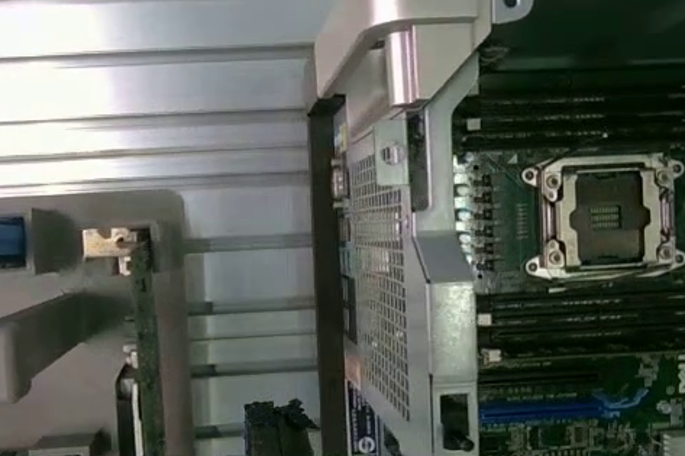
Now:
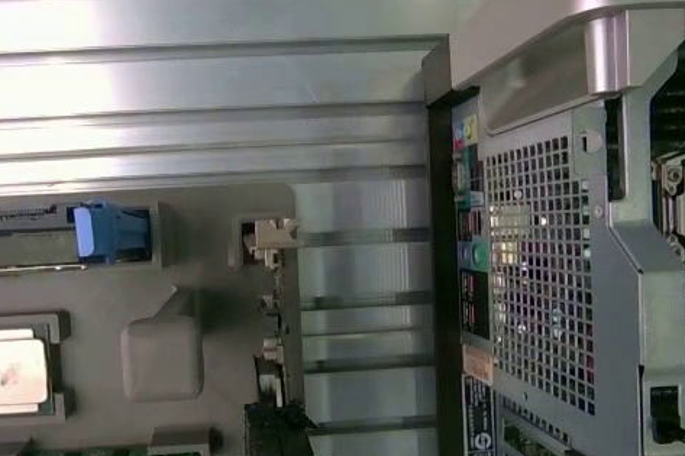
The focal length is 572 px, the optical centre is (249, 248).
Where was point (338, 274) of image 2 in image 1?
[227, 279]
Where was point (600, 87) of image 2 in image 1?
[398, 100]
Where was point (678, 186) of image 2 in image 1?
[558, 192]
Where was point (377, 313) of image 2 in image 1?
[264, 318]
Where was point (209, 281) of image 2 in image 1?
[96, 286]
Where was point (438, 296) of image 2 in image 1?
[319, 301]
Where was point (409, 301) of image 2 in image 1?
[296, 306]
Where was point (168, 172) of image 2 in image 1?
[58, 179]
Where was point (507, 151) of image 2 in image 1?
[361, 159]
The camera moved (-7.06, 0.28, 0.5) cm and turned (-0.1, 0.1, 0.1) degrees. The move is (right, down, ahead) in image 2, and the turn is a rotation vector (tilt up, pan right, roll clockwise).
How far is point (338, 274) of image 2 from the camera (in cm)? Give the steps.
In image 1: (227, 279)
Lens distortion: small
With the camera's turn undone = (227, 279) rotated by (0.1, -0.1, -0.1) degrees = (226, 278)
Shift in x = 226 - 338 = -112 px
Pixels from centre = 226 - 249 = -23 px
Depth = (focal length * move right - pixels from centre * move ahead) / shift = (572 * (-7.06) - (-23) * 0.5) / (-112) = (-4038.32 - (-11.5)) / (-112) = -4026.82 / (-112) = 36.0 cm
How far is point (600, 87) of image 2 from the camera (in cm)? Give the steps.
In image 1: (398, 100)
Lens distortion: small
With the camera's turn undone = (398, 100) rotated by (0.1, -0.1, -0.1) degrees = (397, 99)
Shift in x = 397 - 600 = -203 px
Pixels from centre = 397 - 249 = 148 px
Depth = (focal length * move right - pixels from centre * move ahead) / shift = (572 * (-7.06) - 148 * 0.5) / (-203) = (-4038.32 - 74) / (-203) = -4112.32 / (-203) = 20.3 cm
